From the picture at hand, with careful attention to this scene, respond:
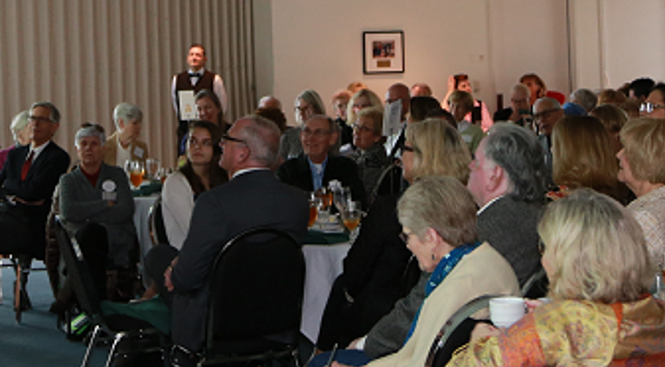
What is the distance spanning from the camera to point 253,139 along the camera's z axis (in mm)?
5472

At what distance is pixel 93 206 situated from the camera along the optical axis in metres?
7.54

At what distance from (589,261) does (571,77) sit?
535 inches

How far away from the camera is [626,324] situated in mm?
2789

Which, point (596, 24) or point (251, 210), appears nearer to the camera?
point (251, 210)

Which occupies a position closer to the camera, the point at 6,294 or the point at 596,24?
the point at 6,294

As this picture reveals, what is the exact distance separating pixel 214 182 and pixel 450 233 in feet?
11.6

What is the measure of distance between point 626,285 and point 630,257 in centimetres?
6

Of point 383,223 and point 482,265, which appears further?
point 383,223

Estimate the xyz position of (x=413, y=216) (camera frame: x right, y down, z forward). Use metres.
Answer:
(0.23, 0.09, 3.78)

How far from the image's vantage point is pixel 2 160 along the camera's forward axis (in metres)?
8.73

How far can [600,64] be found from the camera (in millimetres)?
16073

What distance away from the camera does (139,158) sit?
9201 millimetres

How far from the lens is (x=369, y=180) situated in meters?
8.07

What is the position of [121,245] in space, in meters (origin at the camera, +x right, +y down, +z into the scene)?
(-1.23, 0.36, 7.67)

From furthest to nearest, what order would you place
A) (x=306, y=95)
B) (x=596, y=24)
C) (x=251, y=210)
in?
1. (x=596, y=24)
2. (x=306, y=95)
3. (x=251, y=210)

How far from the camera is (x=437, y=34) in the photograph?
15.3m

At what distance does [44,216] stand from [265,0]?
6768 millimetres

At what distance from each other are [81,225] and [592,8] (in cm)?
988

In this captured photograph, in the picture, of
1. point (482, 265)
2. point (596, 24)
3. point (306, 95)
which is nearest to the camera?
point (482, 265)

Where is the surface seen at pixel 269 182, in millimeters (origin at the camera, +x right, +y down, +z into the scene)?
(-260, -5, 5382)

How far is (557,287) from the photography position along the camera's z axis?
2.86 metres

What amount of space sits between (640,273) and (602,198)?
0.59ft
